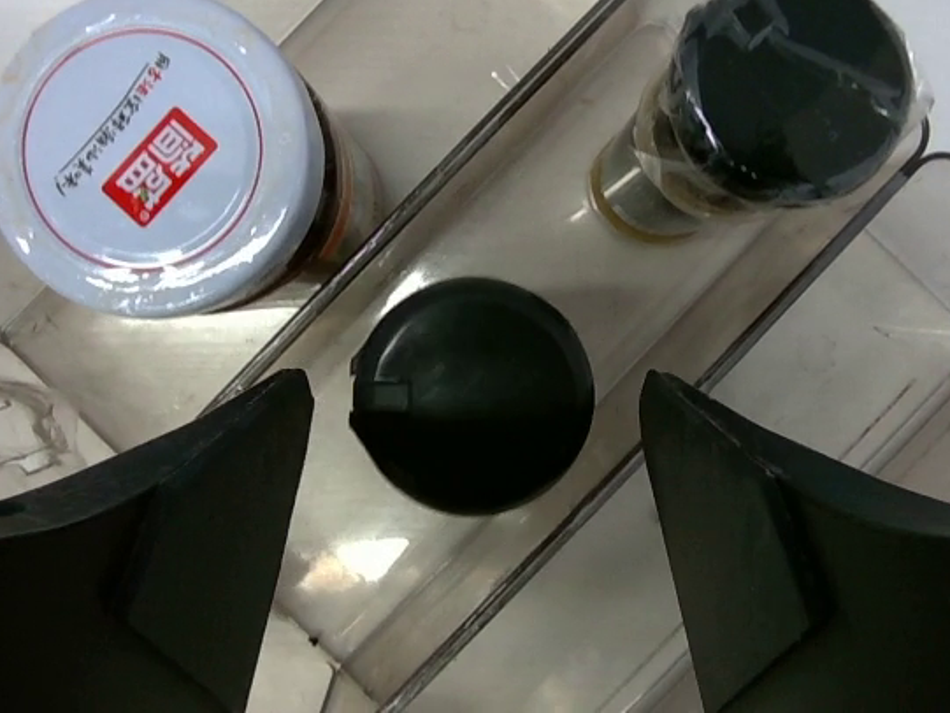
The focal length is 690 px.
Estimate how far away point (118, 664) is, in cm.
7.4
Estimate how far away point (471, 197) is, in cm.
22.1
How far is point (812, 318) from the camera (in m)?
0.220
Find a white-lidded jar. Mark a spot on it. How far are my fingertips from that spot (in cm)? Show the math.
Where the fingertips would meet: pixel (471, 385), depth ≈ 14.9 cm
White-lidded jar: pixel (171, 172), depth ≈ 12.4 cm
Ahead = object depth - fingertip depth = 12.4 - 14.9 = -2.5 cm
Right of the fingertips ≈ -5.4 cm
Down from the fingertips ≈ -4.2 cm
Distance = √(ahead² + right² + down²) = √((-2.5)² + (-5.4)² + (-4.2)²) = 7.3 cm
